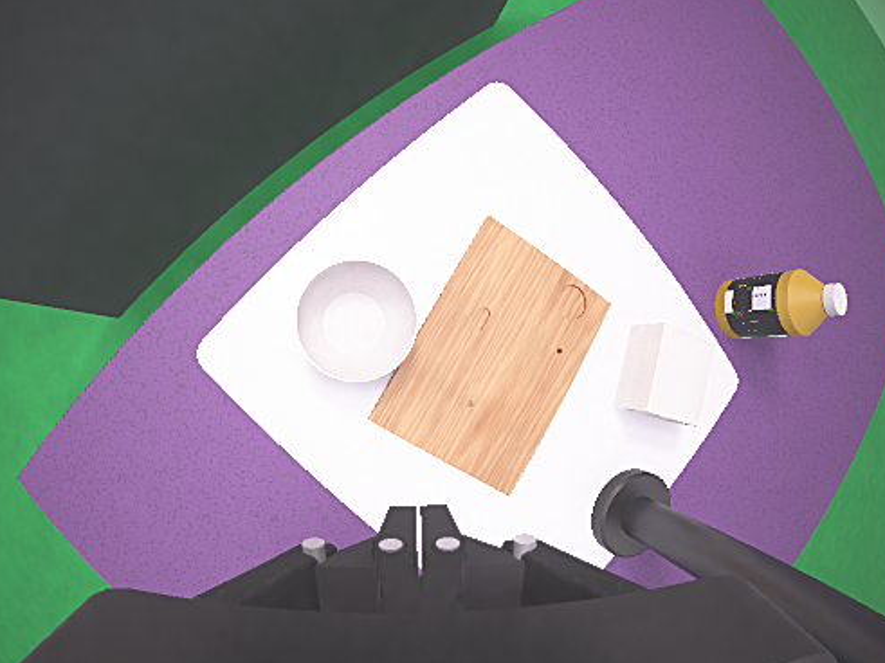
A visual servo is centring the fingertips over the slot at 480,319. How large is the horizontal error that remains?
Around 12.6 centimeters.
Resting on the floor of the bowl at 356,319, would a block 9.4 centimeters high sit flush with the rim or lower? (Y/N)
N.
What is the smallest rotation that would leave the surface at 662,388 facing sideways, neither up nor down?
Around 89 degrees.
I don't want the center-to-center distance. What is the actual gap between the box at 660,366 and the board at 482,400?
Around 3.4 centimeters.
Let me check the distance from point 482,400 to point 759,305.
Around 30.2 centimeters.
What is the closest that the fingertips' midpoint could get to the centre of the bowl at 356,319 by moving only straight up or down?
Around 7.1 centimeters.
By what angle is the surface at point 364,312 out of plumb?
Around 90 degrees.
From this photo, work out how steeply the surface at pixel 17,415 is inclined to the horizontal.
Around 0 degrees.
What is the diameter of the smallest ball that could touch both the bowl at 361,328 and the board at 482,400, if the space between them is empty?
Around 1.5 centimeters.
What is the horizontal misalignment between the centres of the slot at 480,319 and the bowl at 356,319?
Around 10.4 centimeters.
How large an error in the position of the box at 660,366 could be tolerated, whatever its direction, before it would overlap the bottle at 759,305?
Around 6.8 centimeters.
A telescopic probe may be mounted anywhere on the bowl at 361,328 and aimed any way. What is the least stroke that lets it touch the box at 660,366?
Around 20.8 centimeters.
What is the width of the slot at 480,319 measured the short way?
Around 1.1 centimeters.
